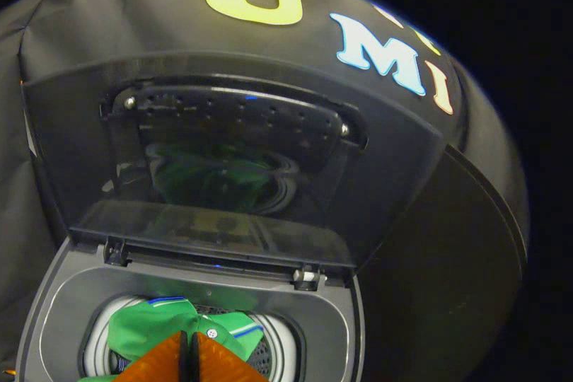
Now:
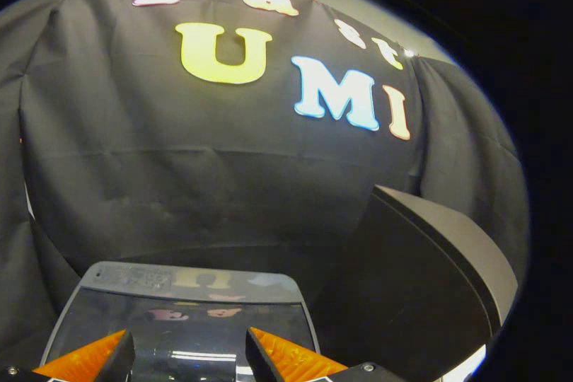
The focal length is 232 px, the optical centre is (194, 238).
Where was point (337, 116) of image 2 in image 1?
[383, 72]
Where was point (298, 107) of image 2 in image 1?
[340, 56]
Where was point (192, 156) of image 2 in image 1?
[219, 88]
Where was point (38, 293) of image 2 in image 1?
[41, 237]
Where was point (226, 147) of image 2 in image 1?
[258, 81]
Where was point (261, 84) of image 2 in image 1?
[298, 29]
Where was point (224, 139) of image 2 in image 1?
[257, 73]
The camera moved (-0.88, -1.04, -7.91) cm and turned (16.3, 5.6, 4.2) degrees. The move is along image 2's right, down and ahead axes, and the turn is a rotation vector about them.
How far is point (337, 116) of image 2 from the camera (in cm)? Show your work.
In image 1: (383, 72)
Lens distortion: too large to triangulate
Estimated depth ~ 58.8 cm
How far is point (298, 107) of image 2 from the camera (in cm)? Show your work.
In image 1: (340, 56)
Lens distortion: too large to triangulate
Estimated depth ~ 59.8 cm
